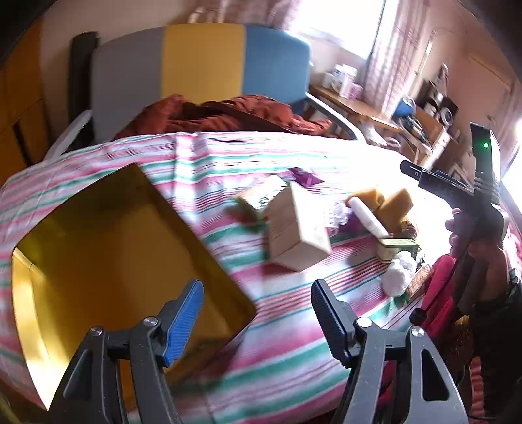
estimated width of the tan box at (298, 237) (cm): 7.1
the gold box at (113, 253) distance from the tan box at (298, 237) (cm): 24.2
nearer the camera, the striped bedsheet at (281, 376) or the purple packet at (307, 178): striped bedsheet
